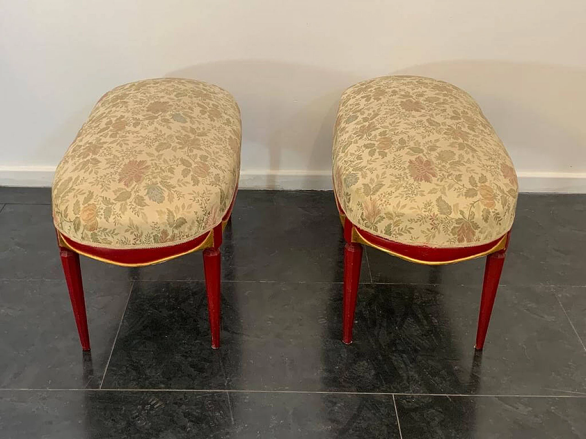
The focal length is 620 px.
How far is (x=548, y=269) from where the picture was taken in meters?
1.84

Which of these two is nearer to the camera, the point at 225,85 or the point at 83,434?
the point at 83,434

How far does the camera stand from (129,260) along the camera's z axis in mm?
1305

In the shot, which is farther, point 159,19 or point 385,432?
point 159,19

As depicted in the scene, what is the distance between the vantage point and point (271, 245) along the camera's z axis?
1.91 meters

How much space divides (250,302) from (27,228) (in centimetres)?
79

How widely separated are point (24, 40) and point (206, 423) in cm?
129

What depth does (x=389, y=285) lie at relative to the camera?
176 centimetres

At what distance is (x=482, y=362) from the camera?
153cm

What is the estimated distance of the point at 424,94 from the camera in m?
1.60

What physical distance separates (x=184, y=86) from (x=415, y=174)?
0.70 m

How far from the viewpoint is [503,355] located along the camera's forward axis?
5.08ft

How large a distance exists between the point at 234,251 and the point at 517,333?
2.73ft

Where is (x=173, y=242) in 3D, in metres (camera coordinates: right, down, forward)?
(-0.25, 0.05, 1.28)

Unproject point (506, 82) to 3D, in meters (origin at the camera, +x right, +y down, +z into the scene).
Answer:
(0.68, -0.44, 1.98)

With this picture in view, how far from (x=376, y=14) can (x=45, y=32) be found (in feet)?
3.27

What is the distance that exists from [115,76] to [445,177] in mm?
1147

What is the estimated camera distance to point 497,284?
1439 mm

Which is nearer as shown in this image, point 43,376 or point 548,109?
point 43,376

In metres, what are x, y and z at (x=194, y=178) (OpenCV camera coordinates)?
(-0.21, -0.09, 1.32)

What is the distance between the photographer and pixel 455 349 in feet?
5.13
